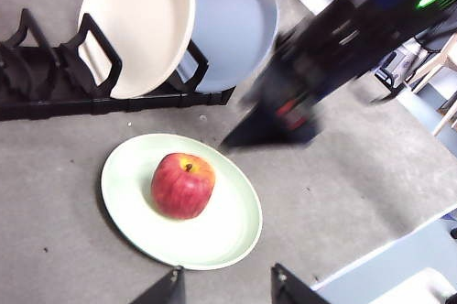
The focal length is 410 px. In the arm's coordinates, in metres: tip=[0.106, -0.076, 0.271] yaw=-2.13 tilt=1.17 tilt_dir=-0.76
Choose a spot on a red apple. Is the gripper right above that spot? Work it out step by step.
Red apple: pixel (182, 185)
Going straight down, the gripper lands: below the image
Offset right in the image ≈ 0.039 m
Offset up in the image ≈ 0.241 m
Image right, in the arm's axes = (cos(yaw), sin(yaw)) = (cos(-2.13), sin(-2.13)) = (-0.531, -0.848)
Image up, in the arm's axes = (-sin(yaw), cos(yaw)) = (0.848, -0.531)
Move = offset right · image right + offset up · image up = 0.039 · (-0.531, -0.848) + 0.241 · (0.848, -0.531) = (0.184, -0.161) m
New position = tip + move = (0.106, -0.076) + (0.184, -0.161) = (0.290, -0.237) m
Distance to move = √(0.184² + (-0.161)²) = 0.244 m
Lined up (within 0.02 m)? 0.244 ≥ 0.02, so no
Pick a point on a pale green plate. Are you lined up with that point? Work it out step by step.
Pale green plate: pixel (226, 230)
Going straight down, the gripper lands: below the image
Offset right in the image ≈ 0.116 m
Offset up in the image ≈ 0.248 m
Image right, in the arm's axes = (cos(yaw), sin(yaw)) = (cos(-2.13), sin(-2.13)) = (-0.531, -0.848)
Image up, in the arm's axes = (-sin(yaw), cos(yaw)) = (0.848, -0.531)
Move = offset right · image right + offset up · image up = 0.116 · (-0.531, -0.848) + 0.248 · (0.848, -0.531) = (0.149, -0.230) m
New position = tip + move = (0.106, -0.076) + (0.149, -0.230) = (0.255, -0.306) m
Distance to move = √(0.149² + (-0.230)²) = 0.274 m
Lined up (within 0.02 m)? 0.274 ≥ 0.02, so no
